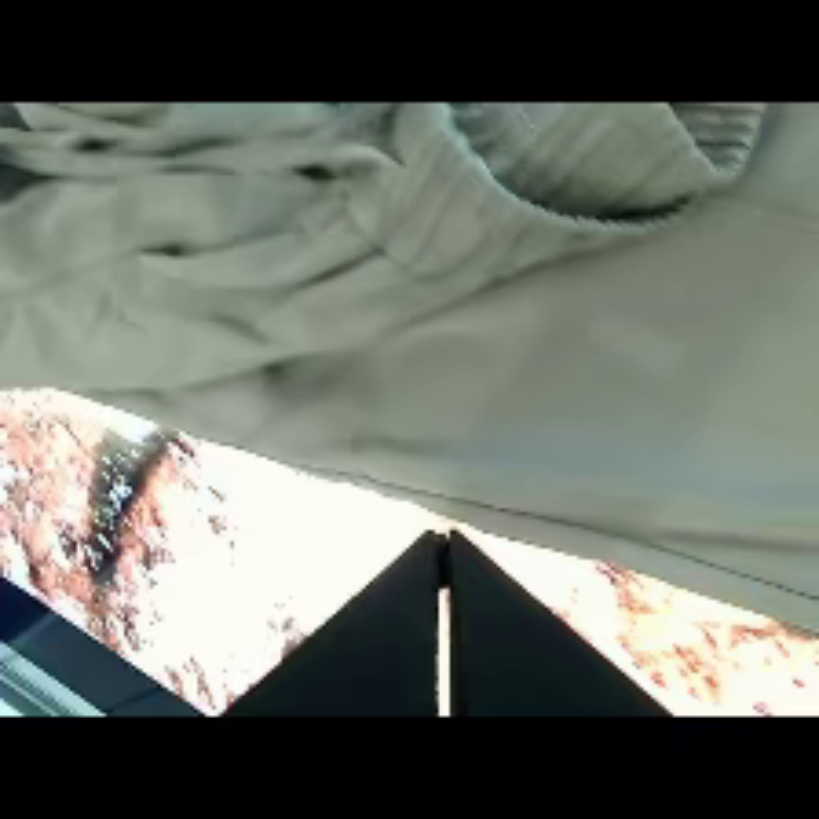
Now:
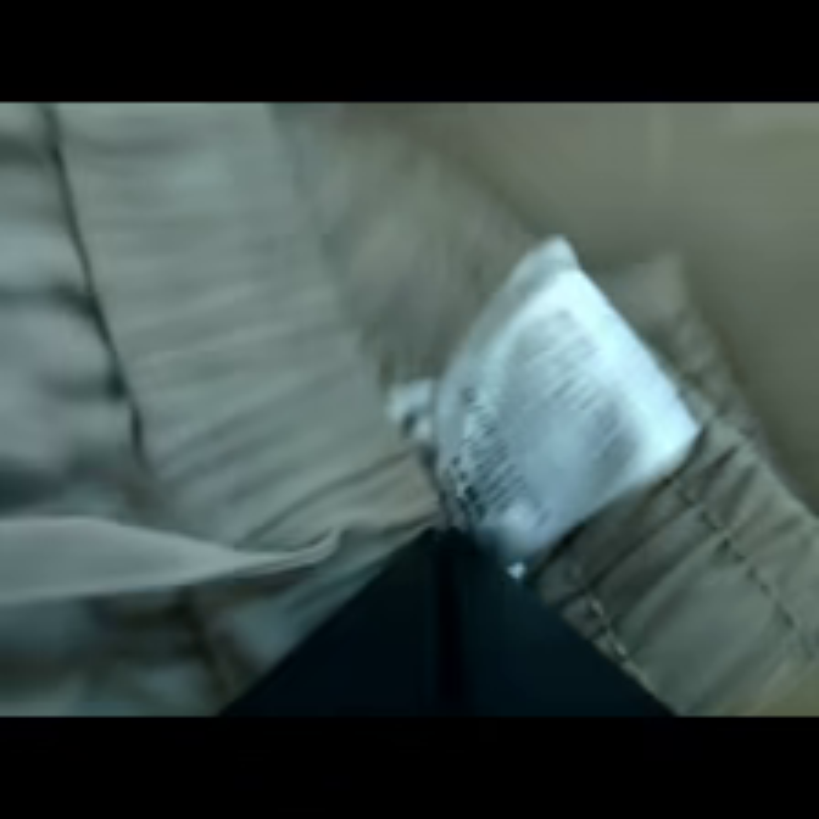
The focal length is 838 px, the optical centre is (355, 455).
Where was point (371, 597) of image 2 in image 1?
on the gripper
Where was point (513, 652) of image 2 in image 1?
on the gripper
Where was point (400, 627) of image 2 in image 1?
on the gripper
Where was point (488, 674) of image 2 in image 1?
on the gripper
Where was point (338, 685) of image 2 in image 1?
on the gripper
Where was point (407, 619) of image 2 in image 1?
on the gripper
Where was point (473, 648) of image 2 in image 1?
on the gripper
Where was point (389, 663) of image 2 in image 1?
on the gripper
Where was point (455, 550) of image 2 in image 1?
on the gripper
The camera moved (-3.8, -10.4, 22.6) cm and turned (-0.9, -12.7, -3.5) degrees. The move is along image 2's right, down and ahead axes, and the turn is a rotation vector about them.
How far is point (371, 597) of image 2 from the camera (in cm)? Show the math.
Match in image 1: it moves with the camera, so can't triangulate
Depth ≈ 13.1 cm
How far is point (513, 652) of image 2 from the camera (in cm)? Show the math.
Match in image 1: it moves with the camera, so can't triangulate
Depth ≈ 11.3 cm
